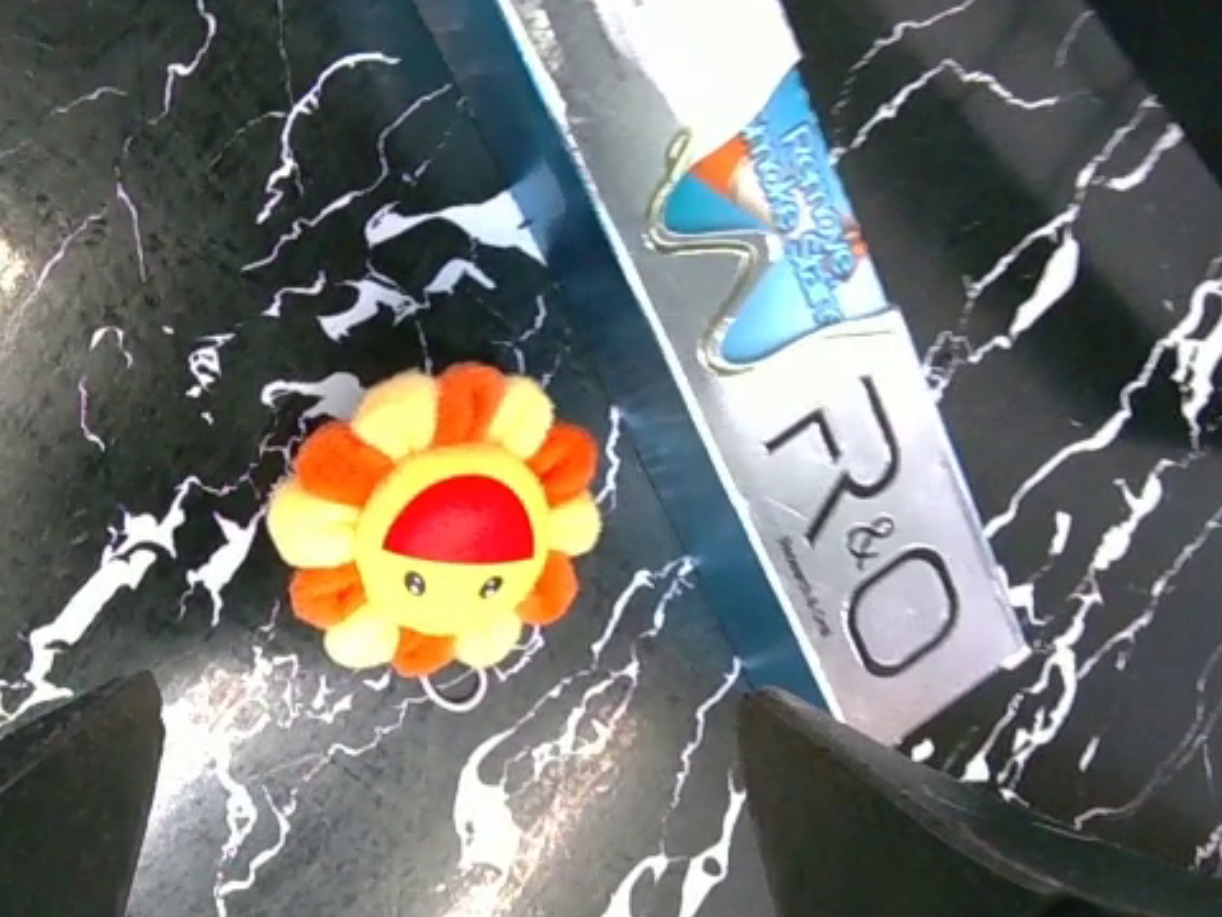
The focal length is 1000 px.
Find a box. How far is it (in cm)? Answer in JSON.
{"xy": [630, 77], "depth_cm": 16.1}
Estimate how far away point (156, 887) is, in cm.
21.0
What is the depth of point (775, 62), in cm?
16.6
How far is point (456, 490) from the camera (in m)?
0.186
